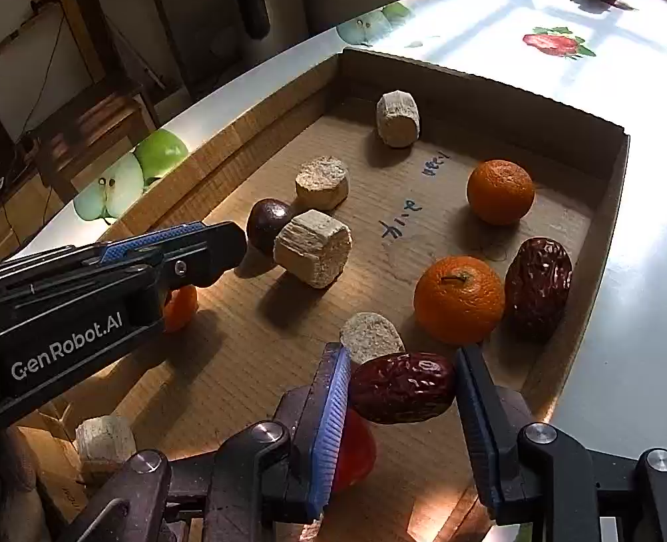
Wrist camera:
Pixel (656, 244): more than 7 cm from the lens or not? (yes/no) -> Yes.
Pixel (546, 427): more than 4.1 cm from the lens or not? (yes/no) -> Yes.
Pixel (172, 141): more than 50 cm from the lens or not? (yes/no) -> No.
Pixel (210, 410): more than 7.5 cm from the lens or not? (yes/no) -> Yes.
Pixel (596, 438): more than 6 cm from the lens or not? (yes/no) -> Yes.
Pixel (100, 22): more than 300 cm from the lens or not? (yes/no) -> No.
